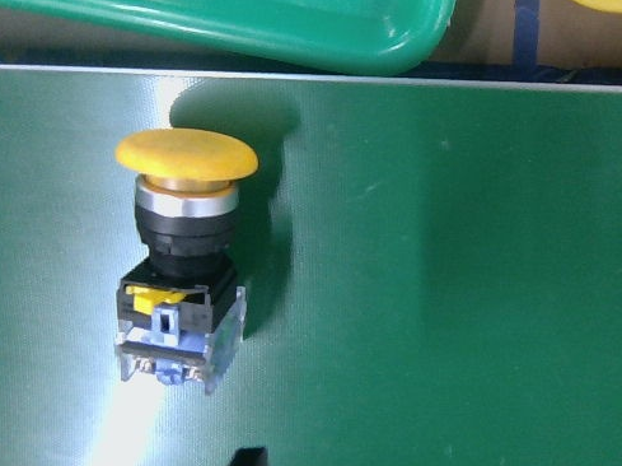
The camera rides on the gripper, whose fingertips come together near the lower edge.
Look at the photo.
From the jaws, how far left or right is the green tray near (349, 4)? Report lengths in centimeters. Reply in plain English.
It's 3.3cm to the left.

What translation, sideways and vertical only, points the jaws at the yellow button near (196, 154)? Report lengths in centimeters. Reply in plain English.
6.9cm to the left and 8.1cm up should do it.

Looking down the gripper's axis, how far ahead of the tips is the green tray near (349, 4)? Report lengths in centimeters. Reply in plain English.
9.3cm more.

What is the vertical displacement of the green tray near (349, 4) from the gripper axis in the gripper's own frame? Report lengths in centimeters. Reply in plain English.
14.4cm up.

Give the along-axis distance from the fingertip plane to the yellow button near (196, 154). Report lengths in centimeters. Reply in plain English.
The yellow button near (196, 154): 1.5cm.

